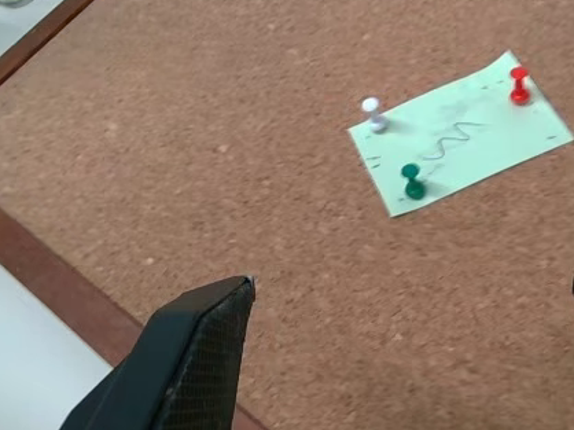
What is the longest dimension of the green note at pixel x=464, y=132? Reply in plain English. The overall length of the green note at pixel x=464, y=132 works out to 0.075 m.
